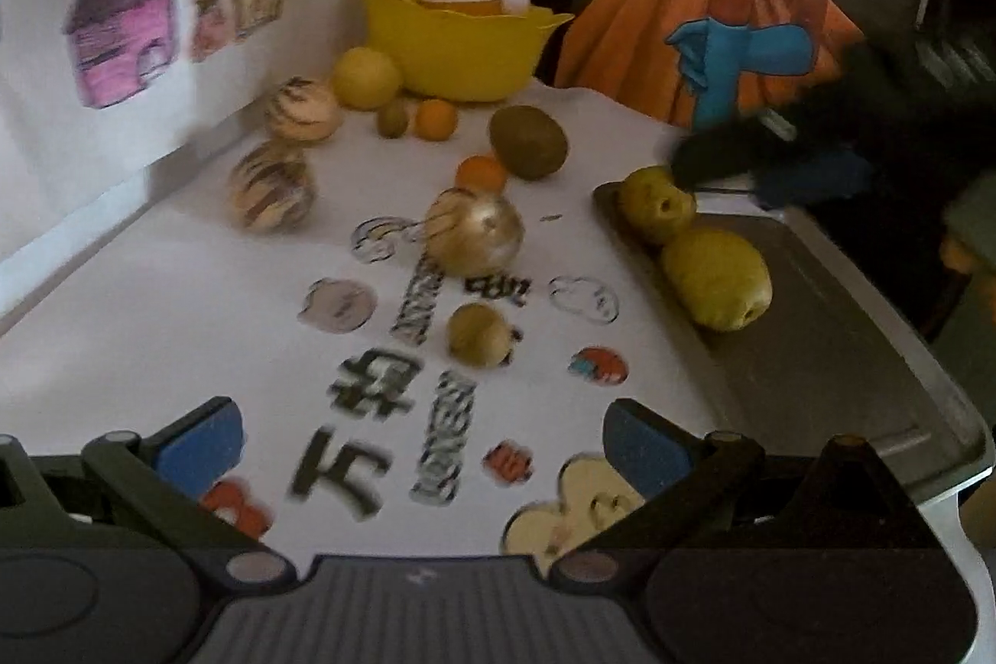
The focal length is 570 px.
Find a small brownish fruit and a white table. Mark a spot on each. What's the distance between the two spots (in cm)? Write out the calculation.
Small brownish fruit: at (479, 336), depth ≈ 23.4 cm
White table: at (128, 317), depth ≈ 22.9 cm
Difference in the image plane ≈ 15.6 cm
Depth difference = 23.4 − 22.9 = 0.5 cm
Straight-line distance = √(difference in the image plane² + depth difference²) = √(15.6² + 0.5²) = 15.6 cm
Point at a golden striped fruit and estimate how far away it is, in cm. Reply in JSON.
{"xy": [475, 233], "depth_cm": 27.6}
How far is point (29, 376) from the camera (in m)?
0.188
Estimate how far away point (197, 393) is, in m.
0.205
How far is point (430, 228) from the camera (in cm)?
28.5
